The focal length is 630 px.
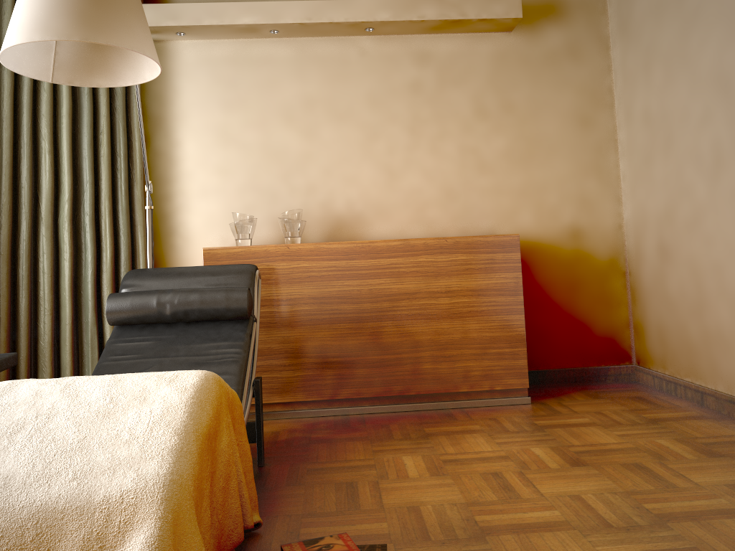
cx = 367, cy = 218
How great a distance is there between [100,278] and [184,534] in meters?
2.36

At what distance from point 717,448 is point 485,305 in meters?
1.23

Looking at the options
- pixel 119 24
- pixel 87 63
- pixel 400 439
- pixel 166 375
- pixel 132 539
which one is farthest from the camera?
pixel 400 439

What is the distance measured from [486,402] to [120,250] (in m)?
2.10

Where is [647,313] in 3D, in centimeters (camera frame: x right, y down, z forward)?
(161, 55, 364)

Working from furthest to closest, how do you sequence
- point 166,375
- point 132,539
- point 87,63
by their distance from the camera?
point 87,63
point 166,375
point 132,539

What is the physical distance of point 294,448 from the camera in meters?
2.72

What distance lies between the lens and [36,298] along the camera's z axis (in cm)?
315

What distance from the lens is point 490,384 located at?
3322 mm

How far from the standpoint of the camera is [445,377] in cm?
331

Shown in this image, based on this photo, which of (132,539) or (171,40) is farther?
(171,40)

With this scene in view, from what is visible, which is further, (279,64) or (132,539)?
(279,64)

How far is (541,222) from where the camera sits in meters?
3.85

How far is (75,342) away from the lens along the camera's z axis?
324 centimetres

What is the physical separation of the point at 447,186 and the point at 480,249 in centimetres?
60

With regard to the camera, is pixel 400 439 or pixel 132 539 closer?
pixel 132 539

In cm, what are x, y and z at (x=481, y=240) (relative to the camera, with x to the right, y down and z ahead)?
(61, 12, 338)

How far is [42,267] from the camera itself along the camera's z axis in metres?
3.15

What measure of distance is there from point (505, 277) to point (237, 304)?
1.51m

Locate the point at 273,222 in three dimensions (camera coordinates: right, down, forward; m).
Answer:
(-0.56, 0.02, 3.76)

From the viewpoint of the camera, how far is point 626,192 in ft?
12.6

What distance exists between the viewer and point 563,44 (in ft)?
13.0

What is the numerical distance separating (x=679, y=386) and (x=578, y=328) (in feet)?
2.13
